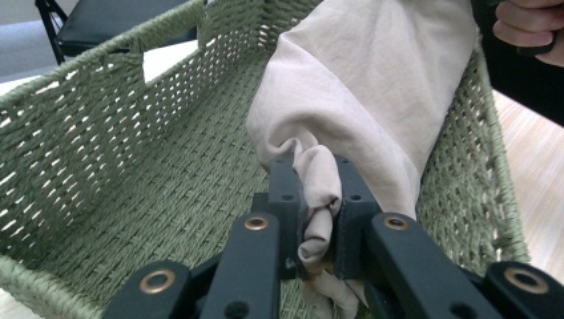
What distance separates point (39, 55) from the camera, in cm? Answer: About 127.9cm
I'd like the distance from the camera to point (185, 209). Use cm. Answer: About 25.1cm
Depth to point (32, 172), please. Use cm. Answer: About 17.1cm
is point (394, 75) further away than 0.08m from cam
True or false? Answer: True
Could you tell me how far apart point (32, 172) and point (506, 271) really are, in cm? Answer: About 22.5cm
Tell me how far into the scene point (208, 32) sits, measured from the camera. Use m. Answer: About 0.289m
